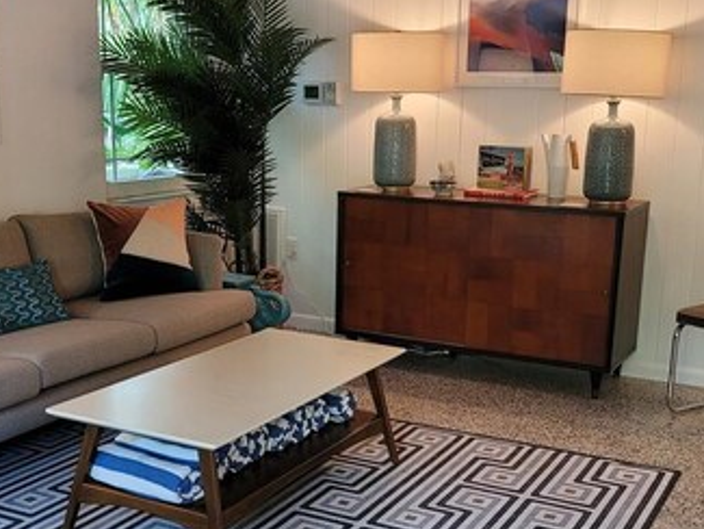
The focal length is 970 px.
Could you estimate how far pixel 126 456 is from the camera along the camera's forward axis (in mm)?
2830

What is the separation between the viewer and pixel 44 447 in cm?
371

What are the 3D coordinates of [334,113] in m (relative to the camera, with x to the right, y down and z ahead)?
(-0.09, -0.81, 5.30)

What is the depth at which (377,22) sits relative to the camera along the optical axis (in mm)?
5123

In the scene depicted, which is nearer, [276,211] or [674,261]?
[674,261]

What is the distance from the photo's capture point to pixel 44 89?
14.6 ft

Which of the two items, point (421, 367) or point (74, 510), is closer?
point (74, 510)

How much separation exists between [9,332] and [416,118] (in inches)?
94.7

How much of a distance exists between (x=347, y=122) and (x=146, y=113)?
1.09 meters

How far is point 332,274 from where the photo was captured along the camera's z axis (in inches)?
214

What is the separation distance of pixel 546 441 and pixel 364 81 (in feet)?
6.53

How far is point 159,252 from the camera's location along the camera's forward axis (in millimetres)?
4311

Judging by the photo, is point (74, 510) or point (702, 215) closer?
point (74, 510)

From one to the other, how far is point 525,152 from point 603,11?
28.6 inches

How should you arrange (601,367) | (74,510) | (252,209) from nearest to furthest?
(74,510)
(601,367)
(252,209)

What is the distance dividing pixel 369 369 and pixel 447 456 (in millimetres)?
570

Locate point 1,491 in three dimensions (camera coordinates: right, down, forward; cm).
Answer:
(-122, 78, 331)

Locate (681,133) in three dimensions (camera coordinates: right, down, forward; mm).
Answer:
(1503, -594, 4532)

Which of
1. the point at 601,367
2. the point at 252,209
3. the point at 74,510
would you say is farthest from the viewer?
the point at 252,209

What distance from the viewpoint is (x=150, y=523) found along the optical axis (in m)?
3.07

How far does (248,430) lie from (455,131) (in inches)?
107

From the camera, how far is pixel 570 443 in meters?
3.85

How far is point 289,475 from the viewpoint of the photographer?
9.79ft
